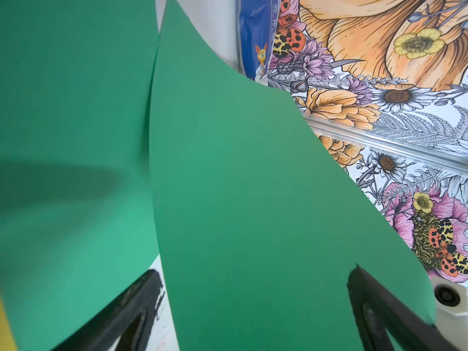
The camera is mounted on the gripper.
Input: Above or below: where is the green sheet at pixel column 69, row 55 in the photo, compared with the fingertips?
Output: In the photo, the green sheet at pixel column 69, row 55 is above the fingertips.
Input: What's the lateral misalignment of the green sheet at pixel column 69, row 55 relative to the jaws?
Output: About 69 mm left, I think.
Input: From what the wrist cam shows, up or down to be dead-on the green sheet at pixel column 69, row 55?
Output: Go up.
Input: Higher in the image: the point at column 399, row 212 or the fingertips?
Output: In the image, the point at column 399, row 212 appears higher than the fingertips.
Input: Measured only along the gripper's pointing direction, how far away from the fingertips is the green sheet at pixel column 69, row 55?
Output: Roughly 20 mm ahead of the tips.
